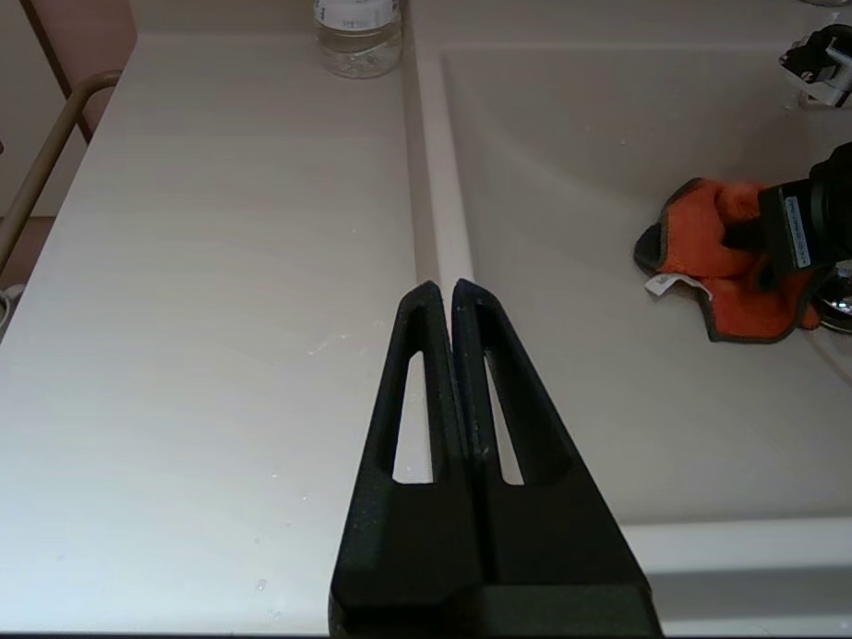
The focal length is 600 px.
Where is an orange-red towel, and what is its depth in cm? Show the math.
Location: (755, 309)
Edges: (672, 196), (799, 326)
Size in pixels = sqrt((799 - 672)^2 + (326 - 196)^2) = 182 px
Actual size: about 12.0 cm
Depth = focal length * actual size / size in pixels = 600 * 12.0 / 182 = 39.6 cm
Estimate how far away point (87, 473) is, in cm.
26.1
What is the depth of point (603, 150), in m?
0.441
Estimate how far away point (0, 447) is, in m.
0.267
